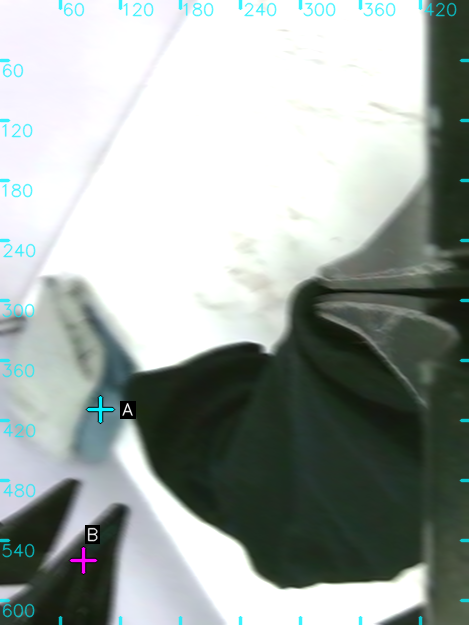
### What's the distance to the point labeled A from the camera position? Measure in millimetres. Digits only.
754

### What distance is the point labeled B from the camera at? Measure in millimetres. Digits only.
345

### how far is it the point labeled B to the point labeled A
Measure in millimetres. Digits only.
419

